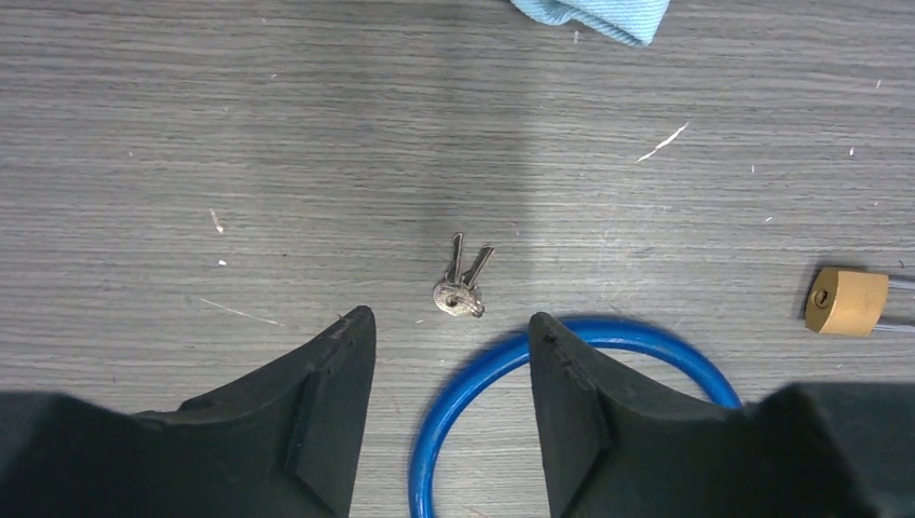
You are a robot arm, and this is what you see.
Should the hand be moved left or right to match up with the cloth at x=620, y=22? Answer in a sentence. Relative to the end effector, the cloth at x=620, y=22 falls on the right.
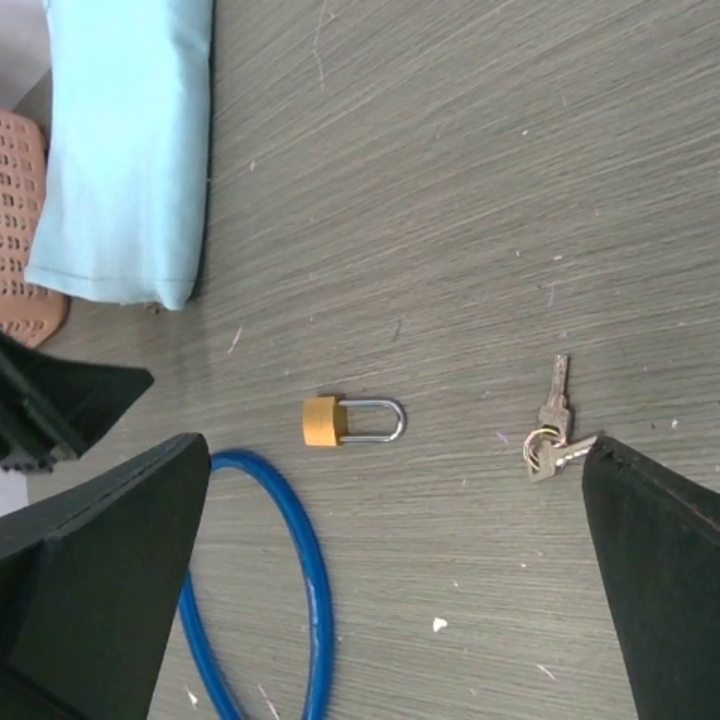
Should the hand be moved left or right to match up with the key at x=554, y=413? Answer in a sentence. Relative to the end effector, the key at x=554, y=413 falls on the right.
